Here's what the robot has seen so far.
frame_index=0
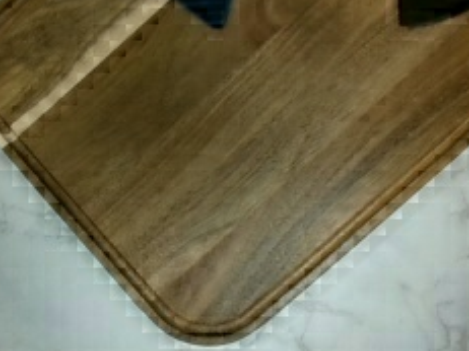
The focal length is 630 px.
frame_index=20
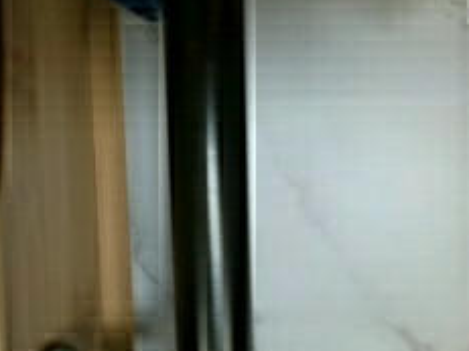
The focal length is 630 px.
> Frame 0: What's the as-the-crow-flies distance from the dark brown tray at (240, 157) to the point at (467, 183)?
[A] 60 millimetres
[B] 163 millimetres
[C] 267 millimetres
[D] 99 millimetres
[B] 163 millimetres
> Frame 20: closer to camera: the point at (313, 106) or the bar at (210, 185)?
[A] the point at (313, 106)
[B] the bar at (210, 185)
[B] the bar at (210, 185)
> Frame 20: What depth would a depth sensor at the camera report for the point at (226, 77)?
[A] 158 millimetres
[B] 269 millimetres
[A] 158 millimetres
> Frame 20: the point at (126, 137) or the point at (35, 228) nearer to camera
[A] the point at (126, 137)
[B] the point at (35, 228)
[B] the point at (35, 228)
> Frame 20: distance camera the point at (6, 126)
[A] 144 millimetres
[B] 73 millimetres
[A] 144 millimetres
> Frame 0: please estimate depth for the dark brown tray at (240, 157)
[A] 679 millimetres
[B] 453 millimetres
[B] 453 millimetres
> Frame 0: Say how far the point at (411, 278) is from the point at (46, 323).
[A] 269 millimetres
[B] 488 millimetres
[A] 269 millimetres
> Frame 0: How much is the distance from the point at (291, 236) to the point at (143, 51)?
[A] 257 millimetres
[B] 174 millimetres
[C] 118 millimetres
[B] 174 millimetres
